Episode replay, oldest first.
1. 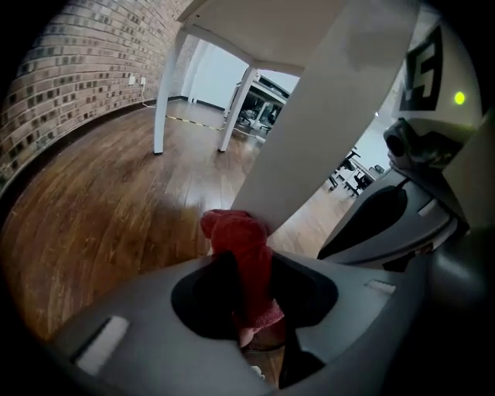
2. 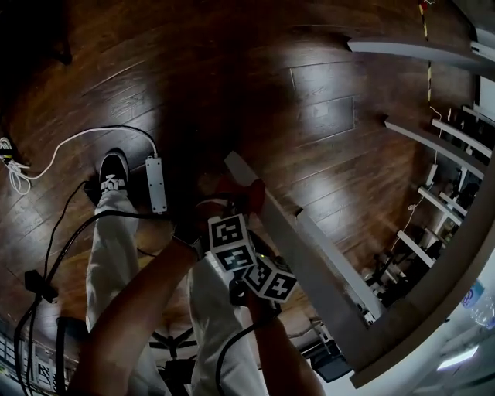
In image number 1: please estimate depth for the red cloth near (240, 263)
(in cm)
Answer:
7.9
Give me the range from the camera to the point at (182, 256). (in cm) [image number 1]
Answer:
30.5
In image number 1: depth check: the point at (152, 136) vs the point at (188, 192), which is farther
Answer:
point at (152, 136)
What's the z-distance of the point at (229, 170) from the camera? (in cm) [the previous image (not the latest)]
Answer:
76.6
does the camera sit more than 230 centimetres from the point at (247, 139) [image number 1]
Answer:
no
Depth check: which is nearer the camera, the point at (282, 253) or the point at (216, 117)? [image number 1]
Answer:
point at (282, 253)
